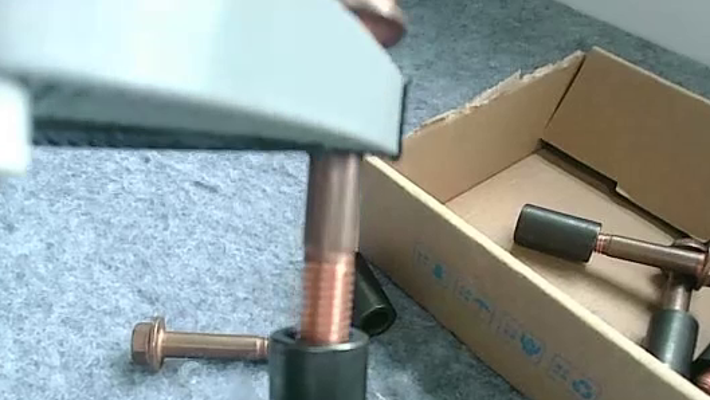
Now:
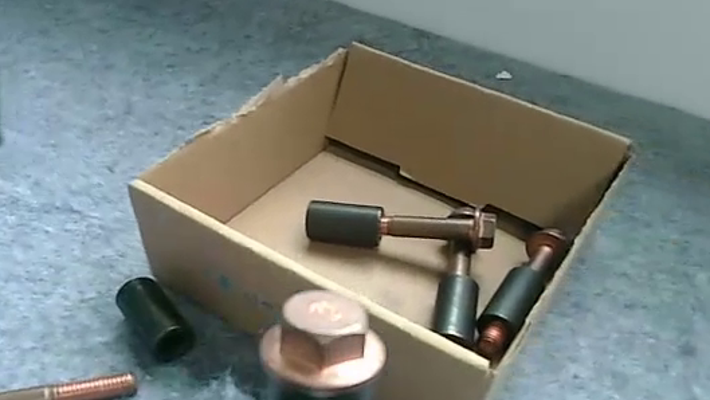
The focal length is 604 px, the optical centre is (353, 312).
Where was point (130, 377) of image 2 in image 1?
hidden
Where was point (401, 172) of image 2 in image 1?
[618, 189]
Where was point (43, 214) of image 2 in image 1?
[261, 172]
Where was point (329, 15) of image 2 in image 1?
[550, 14]
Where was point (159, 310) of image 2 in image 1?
[366, 286]
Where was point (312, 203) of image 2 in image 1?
[526, 206]
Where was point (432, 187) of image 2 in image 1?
[651, 210]
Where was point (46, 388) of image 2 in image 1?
[257, 339]
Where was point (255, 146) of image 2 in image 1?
[478, 140]
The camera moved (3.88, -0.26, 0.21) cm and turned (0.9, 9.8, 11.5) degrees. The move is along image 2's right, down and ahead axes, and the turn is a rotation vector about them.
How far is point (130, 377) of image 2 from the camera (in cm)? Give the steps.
In image 1: hidden, so can't triangulate
Estimated depth ≈ 22.5 cm
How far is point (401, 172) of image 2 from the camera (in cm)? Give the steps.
In image 1: (618, 189)
Lens distortion: small
Corrected for the turn = (618, 189) rotated by (-0.9, -9.8, -11.5) degrees = (476, 168)
Shift in x = 476 − 401 = 75 px
Pixels from centre = 476 − 353 = 123 px
Depth = (focal length × move right − pixels from centre × move ahead) / shift = (604 × 3.88 − 123 × 0.21) / 75 = (2343.52 − 25.83) / 75 = 2317.69 / 75 = 30.9 cm
